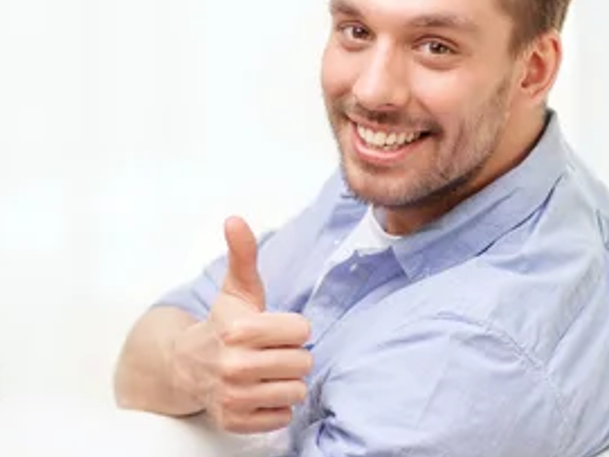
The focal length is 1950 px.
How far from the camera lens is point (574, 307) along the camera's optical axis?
156cm

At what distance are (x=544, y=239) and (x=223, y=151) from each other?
1.62 m

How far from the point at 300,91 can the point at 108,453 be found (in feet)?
5.38

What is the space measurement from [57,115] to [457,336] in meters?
1.82

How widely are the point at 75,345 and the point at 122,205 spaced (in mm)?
246

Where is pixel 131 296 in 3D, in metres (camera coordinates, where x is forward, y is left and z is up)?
(3.23, 0.29, -0.11)

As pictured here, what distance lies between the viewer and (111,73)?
318 cm

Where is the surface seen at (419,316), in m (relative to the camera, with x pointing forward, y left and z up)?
(1.51, -0.09, -0.07)

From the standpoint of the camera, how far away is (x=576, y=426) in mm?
1520

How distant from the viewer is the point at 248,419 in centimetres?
154

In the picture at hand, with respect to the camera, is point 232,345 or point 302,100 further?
point 302,100

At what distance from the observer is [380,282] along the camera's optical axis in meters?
1.72

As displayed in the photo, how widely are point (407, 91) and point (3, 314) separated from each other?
68.6 inches

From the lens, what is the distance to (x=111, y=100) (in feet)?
10.4

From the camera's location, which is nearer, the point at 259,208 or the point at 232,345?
the point at 232,345

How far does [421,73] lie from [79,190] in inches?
64.6

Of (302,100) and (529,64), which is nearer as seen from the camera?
(529,64)

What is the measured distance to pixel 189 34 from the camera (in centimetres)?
316

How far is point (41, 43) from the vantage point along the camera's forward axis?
3190mm

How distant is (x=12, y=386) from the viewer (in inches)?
128

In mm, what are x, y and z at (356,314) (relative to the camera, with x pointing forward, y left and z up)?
(1675, -44, -73)
